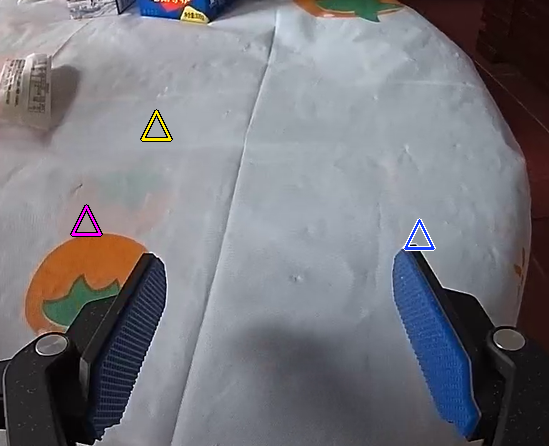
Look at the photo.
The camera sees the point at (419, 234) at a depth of 15.6 cm.
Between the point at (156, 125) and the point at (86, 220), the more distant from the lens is the point at (156, 125).
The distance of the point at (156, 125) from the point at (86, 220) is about 6.8 cm.
